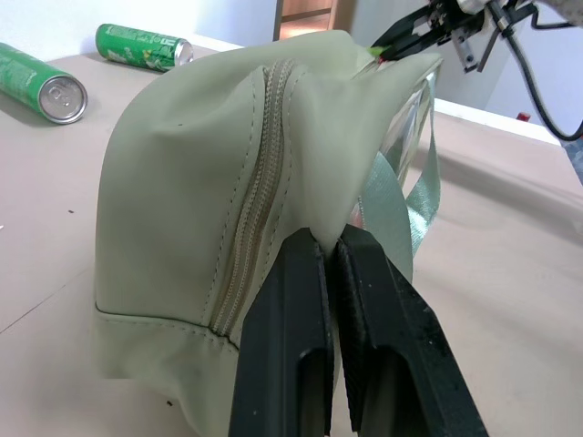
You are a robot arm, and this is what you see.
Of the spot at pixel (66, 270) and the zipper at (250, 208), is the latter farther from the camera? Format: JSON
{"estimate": false}
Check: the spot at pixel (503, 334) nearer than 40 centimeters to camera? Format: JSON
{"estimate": true}
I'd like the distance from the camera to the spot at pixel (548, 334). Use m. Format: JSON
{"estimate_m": 0.249}
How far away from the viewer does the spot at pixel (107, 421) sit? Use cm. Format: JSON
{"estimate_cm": 16.5}
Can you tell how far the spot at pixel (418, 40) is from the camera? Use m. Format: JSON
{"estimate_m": 0.351}
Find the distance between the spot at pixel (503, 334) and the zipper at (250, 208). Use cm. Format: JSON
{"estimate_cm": 22.3}
